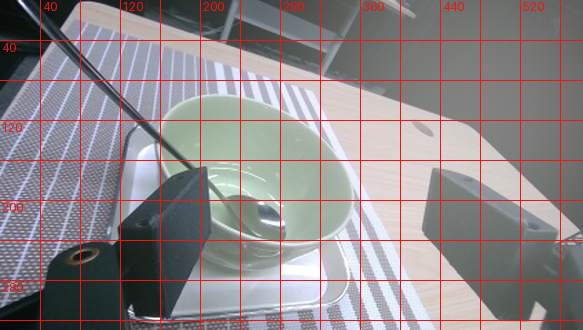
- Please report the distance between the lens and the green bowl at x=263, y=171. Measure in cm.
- ~24.1 centimeters.
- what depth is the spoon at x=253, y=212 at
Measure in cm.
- ~19.2 centimeters.
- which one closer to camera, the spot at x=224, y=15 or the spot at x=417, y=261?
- The spot at x=417, y=261.
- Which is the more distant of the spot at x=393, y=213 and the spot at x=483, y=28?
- The spot at x=483, y=28.
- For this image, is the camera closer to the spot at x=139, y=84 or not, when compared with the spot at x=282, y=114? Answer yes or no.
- No.
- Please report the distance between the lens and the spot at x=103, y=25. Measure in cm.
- ~33.6 centimeters.
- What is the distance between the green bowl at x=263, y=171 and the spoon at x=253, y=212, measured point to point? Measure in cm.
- ~5.5 centimeters.
